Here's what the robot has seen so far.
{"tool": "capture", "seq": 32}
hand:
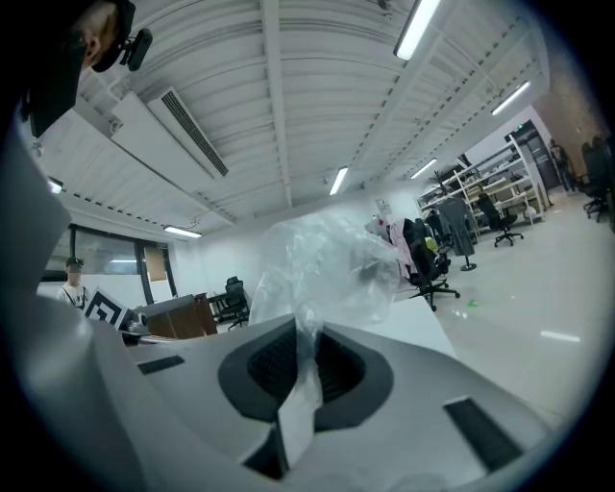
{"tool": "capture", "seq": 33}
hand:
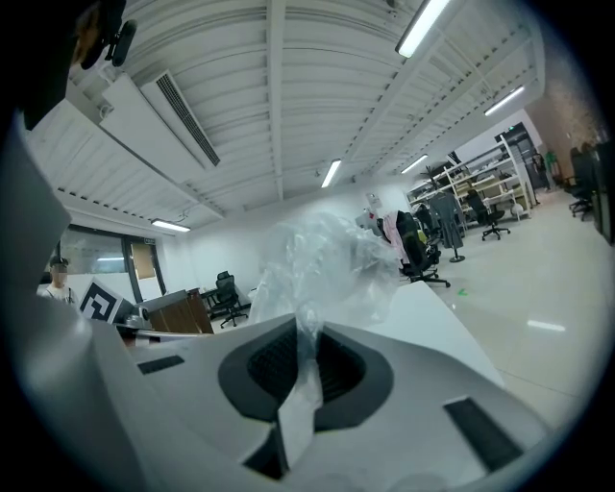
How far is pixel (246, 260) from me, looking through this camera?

3.86 m.

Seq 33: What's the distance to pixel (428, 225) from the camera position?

3.00 m.

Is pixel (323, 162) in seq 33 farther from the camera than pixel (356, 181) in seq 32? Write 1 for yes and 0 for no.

0

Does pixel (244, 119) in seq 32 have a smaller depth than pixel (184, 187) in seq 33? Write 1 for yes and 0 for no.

1

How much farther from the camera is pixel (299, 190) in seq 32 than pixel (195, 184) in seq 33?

1.54 m.

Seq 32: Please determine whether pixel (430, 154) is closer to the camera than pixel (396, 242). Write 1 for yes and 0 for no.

0

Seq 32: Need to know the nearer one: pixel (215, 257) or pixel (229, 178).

Pixel (229, 178).

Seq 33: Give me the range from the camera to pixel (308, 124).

1.84 m.

